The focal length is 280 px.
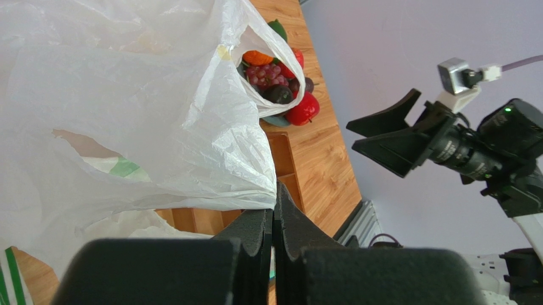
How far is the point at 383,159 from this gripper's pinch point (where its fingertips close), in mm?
270

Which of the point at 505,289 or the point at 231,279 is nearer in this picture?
the point at 231,279

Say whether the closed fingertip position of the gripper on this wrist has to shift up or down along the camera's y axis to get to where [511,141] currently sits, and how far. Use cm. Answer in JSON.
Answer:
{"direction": "up", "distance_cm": 3.6}

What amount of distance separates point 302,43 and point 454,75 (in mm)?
537

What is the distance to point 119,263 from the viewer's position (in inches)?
1.27

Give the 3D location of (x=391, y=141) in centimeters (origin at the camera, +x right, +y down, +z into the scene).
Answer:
(15.3, -1.8, 36.1)

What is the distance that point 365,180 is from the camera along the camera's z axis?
937 mm

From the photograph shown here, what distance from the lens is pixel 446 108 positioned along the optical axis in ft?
1.128

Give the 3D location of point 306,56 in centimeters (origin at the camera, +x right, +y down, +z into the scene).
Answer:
(9.0, -29.1, 80.5)

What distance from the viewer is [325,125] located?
814 millimetres

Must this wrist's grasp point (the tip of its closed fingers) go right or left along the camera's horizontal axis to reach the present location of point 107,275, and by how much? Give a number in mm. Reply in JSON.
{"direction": "left", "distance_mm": 18}

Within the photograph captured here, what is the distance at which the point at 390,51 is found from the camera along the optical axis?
791 millimetres

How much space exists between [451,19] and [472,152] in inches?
20.39

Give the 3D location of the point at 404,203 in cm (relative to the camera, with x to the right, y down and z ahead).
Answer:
(41.8, 15.8, 89.2)

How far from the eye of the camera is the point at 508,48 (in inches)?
25.63

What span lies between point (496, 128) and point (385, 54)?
0.526m

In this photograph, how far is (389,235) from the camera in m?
0.911

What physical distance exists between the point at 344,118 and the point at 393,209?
34.3 centimetres

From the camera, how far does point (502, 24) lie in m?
0.646

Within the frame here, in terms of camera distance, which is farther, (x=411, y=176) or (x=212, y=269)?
(x=411, y=176)

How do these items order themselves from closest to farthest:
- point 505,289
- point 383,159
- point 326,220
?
point 383,159, point 505,289, point 326,220

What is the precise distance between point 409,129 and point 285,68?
31.9 centimetres

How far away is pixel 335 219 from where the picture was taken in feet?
2.442

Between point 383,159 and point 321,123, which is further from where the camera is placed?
point 321,123

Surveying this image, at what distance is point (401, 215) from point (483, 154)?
601 mm

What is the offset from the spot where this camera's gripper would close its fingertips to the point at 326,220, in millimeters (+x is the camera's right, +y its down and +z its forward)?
(132, 149, 558)

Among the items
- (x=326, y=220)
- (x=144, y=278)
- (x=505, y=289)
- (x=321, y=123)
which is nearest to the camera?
(x=144, y=278)
